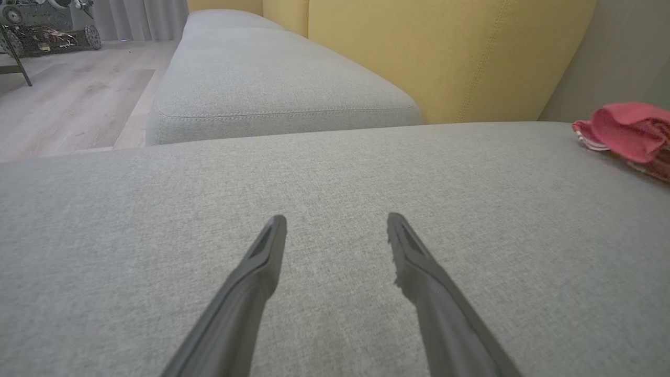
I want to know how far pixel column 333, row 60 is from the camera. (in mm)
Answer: 701
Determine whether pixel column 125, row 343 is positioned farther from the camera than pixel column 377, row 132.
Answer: no
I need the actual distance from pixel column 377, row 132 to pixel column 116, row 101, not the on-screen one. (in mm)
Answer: 1569
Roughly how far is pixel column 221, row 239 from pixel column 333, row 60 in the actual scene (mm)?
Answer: 689
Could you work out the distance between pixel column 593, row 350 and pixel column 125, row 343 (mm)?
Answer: 212
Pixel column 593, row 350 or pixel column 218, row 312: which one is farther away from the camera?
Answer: pixel column 593, row 350
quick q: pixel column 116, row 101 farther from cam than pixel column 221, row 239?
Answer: yes
